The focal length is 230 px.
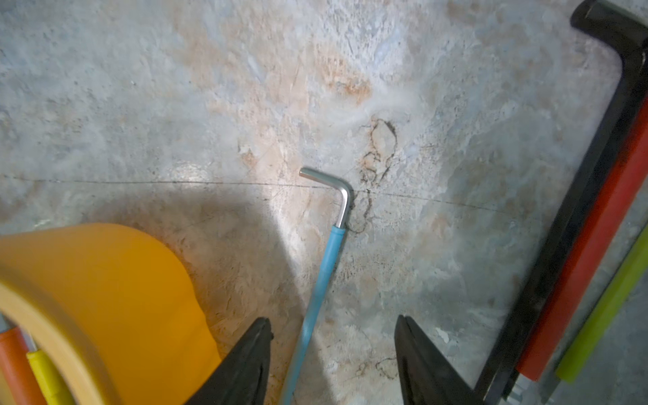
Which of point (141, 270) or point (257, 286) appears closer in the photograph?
point (141, 270)

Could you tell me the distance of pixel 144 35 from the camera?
0.104 m

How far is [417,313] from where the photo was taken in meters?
0.129

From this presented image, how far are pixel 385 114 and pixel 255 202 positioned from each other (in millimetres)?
77

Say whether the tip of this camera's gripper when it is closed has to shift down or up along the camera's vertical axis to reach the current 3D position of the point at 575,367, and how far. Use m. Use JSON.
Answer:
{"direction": "down", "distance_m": 0.041}

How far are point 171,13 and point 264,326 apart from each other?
13.4 centimetres

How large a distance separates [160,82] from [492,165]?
0.555ft

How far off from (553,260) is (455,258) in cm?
5.0

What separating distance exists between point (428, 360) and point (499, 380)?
0.351 ft

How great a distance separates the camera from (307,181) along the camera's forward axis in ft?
0.382

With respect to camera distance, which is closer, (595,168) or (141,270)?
(141,270)

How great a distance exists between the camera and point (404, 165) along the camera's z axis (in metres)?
0.117

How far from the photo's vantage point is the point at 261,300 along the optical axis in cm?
12.4

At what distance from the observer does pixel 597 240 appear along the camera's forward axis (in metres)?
0.117

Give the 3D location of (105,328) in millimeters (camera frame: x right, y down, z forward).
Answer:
(-62, 33, 64)

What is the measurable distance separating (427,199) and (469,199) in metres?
0.023

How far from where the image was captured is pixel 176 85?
10.8cm

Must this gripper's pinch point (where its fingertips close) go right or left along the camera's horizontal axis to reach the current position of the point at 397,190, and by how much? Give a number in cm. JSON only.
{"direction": "right", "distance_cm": 3.6}

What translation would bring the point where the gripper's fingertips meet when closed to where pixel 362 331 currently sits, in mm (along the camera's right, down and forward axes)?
(19, 19, 34)

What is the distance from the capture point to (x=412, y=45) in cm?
10.9

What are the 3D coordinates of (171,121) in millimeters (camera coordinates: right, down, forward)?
(-76, -36, 110)

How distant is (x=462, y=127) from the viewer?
11.5cm

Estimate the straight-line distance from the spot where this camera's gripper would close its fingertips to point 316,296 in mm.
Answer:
30

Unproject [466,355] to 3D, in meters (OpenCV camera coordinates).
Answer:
(0.082, 0.086, 0.135)

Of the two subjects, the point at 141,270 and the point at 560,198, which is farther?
the point at 560,198
